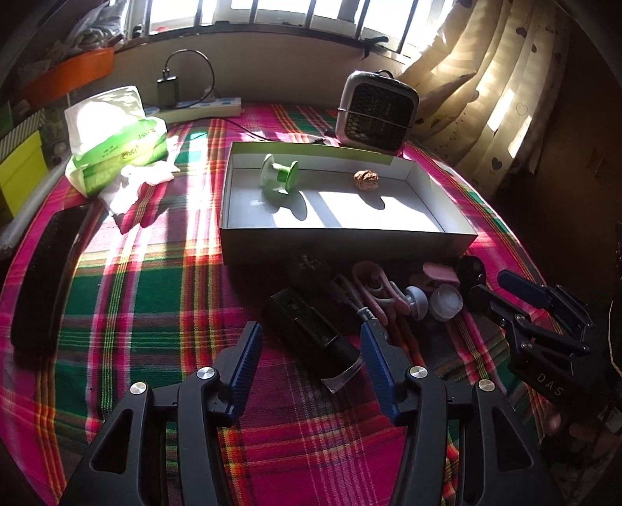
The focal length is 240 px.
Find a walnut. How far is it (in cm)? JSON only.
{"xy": [366, 179], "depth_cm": 24.8}
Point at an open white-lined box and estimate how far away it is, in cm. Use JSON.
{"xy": [342, 241], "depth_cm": 16.9}
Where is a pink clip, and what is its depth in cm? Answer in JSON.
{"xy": [439, 274], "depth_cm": 17.4}
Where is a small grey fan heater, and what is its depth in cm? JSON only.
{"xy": [377, 107], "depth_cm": 29.1}
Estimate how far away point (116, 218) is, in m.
0.177
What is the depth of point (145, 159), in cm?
22.1
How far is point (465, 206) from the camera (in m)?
0.324
